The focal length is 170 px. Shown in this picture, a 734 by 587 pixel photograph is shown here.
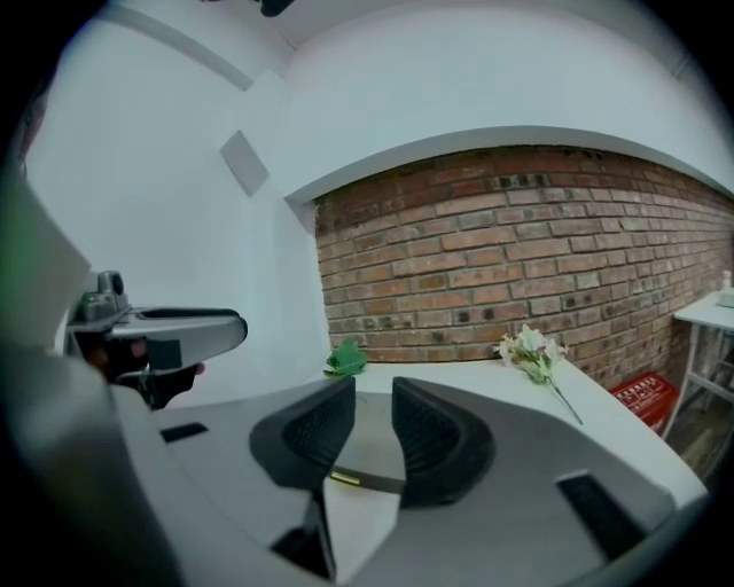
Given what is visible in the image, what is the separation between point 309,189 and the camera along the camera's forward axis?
558 mm

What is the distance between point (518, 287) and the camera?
43.6 centimetres

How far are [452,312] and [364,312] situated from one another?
0.305 metres

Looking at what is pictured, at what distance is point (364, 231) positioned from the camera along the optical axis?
617 mm

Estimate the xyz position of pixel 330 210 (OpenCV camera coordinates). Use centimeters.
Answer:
(-17.7, -34.0, 66.9)

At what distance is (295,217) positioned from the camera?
61.6 centimetres

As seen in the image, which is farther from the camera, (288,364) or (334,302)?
(334,302)

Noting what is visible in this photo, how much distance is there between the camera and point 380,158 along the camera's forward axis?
45.4 centimetres

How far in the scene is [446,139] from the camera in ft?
1.234

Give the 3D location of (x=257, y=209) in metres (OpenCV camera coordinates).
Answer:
(-0.439, -0.313, 0.545)

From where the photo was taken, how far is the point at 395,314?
58.4cm

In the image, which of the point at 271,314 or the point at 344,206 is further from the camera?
the point at 344,206

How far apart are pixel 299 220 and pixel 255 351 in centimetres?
53.0

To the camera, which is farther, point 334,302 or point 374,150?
point 334,302

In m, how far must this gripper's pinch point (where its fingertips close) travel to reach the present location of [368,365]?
0.540

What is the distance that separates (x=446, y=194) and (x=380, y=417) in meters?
0.641

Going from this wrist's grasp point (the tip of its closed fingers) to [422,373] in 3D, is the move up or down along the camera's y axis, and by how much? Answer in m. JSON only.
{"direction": "down", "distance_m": 0.197}

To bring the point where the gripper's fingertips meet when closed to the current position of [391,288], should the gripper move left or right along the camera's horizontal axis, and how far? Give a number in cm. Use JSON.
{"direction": "right", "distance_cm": 7.0}

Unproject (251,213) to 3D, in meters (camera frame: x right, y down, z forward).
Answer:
(-0.476, -0.306, 0.561)

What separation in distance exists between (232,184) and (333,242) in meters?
0.481

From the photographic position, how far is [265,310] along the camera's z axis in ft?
1.754

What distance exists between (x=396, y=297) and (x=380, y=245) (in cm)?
19.0

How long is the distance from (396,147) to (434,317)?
0.530 m

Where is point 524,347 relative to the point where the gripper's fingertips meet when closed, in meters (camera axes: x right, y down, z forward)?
(0.394, 0.091, 0.240)

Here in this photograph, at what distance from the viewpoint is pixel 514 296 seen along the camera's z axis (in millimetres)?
442
